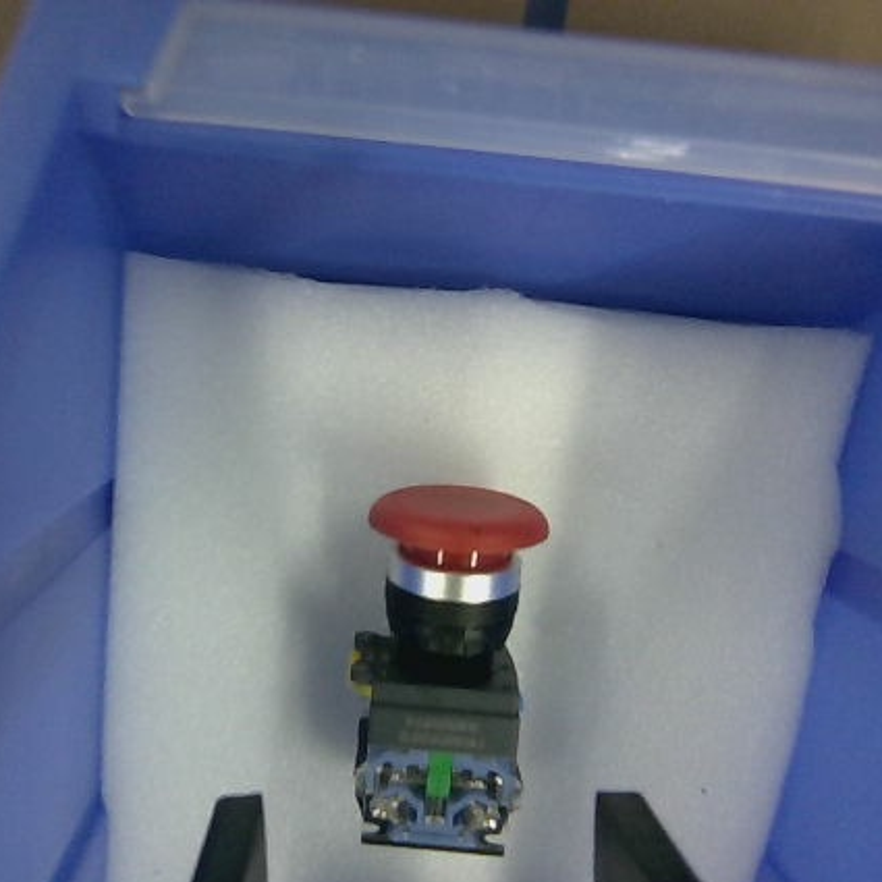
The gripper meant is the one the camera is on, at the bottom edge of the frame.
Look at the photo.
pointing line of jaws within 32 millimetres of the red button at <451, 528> no
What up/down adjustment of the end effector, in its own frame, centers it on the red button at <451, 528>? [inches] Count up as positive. 1.9
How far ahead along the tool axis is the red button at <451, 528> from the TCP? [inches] 1.7
